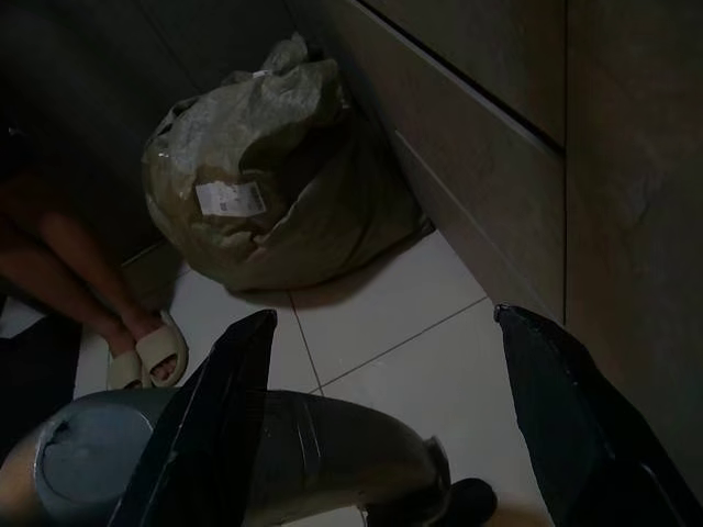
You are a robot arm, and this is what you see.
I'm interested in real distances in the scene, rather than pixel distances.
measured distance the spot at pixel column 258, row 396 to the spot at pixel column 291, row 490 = 9.0in
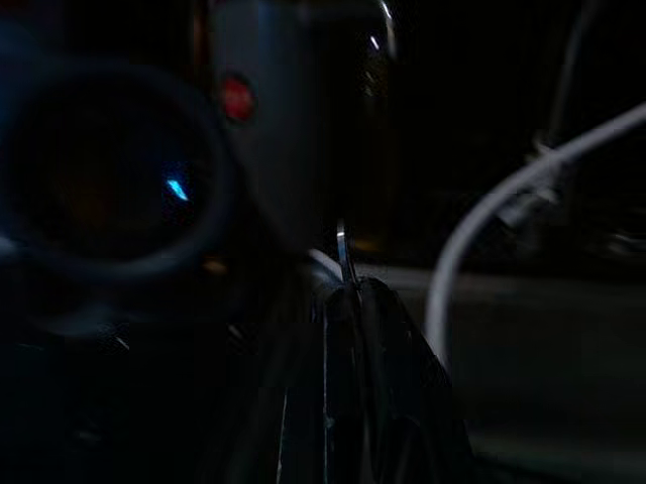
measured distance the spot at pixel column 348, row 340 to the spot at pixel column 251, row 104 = 12.8in
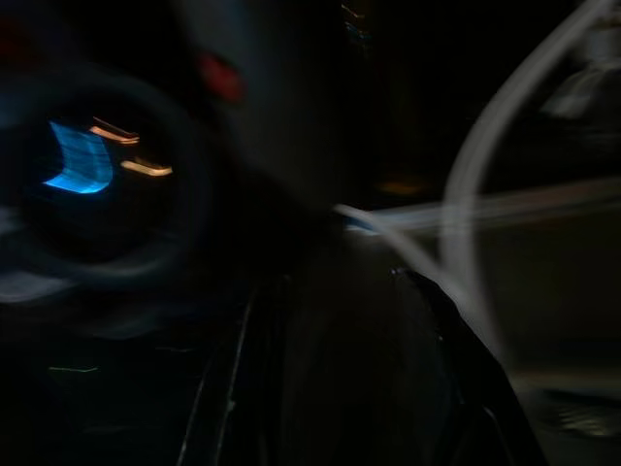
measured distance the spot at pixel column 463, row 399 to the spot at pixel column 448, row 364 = 0.3in
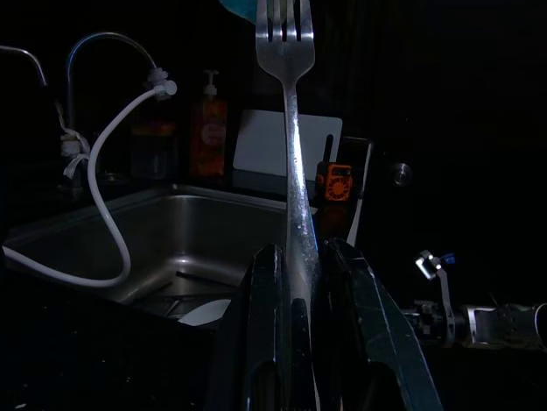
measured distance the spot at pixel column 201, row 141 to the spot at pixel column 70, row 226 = 16.3in
